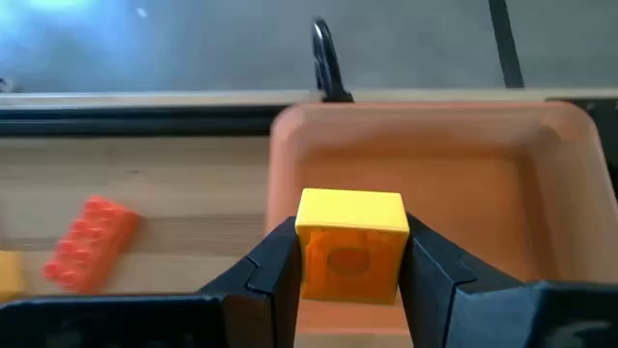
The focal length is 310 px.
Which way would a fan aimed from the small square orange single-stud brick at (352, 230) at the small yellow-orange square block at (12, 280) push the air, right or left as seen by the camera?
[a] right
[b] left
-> [b]
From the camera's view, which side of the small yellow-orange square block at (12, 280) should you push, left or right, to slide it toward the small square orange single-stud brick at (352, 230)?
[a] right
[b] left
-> [b]
